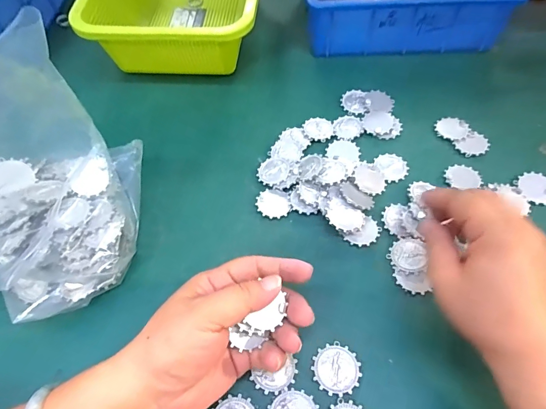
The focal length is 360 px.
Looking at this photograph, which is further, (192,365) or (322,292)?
(322,292)

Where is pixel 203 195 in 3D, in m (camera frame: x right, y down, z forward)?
(-0.067, -0.008, 0.349)

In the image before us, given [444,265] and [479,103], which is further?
[479,103]

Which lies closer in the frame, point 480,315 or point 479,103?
point 480,315

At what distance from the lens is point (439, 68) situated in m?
0.432

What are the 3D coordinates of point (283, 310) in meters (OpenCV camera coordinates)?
(0.007, 0.072, 0.246)

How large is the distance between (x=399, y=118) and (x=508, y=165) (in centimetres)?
11.4

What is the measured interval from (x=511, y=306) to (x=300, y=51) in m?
0.369

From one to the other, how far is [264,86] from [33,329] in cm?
33.0

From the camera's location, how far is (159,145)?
0.384 meters

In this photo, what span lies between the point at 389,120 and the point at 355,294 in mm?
195

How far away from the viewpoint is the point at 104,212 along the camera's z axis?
0.290 metres

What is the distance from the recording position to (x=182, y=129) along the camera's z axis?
1.328 ft

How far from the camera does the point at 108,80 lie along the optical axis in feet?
1.487

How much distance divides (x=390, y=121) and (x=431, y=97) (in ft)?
0.223

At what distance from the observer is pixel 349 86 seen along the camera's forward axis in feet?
1.374

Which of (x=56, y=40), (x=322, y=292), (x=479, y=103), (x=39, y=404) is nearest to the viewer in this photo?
(x=39, y=404)

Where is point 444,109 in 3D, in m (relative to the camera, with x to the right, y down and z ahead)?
(0.188, -0.105, 0.400)

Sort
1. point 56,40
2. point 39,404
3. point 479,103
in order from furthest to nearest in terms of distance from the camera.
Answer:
1. point 56,40
2. point 479,103
3. point 39,404

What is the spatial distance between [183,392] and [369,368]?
0.133 m

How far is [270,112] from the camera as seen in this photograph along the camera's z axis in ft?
1.327

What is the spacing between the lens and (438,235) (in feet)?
0.826

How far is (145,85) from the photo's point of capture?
1.467 feet
